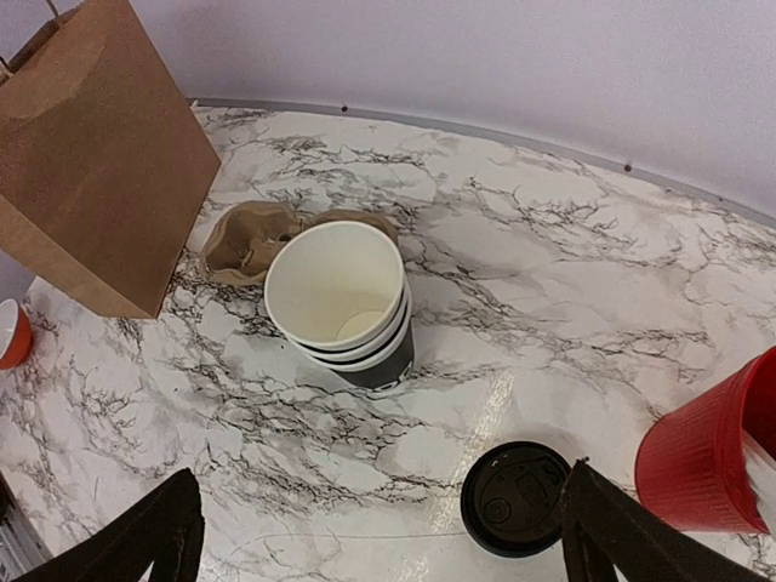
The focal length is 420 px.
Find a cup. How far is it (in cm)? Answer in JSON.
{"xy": [337, 296], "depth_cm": 32.2}
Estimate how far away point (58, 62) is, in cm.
28.8
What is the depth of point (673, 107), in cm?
34.5
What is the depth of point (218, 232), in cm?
44.0
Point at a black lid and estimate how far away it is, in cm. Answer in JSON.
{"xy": [511, 494], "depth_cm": 26.0}
